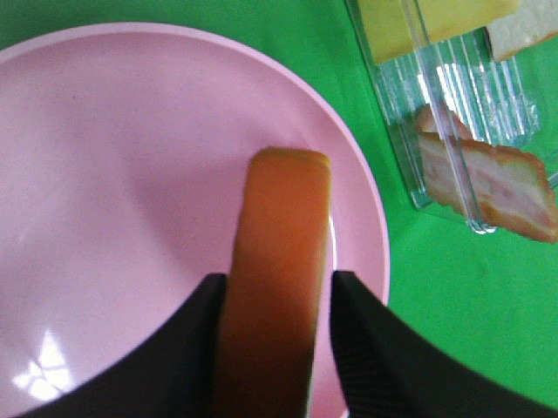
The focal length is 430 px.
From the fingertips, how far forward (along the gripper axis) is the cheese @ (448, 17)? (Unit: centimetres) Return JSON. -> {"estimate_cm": 9.8}
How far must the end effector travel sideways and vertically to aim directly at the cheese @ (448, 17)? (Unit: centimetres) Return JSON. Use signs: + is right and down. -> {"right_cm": 7.5, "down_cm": -7.5}
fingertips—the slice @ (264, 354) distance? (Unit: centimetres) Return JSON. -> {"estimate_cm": 2.7}
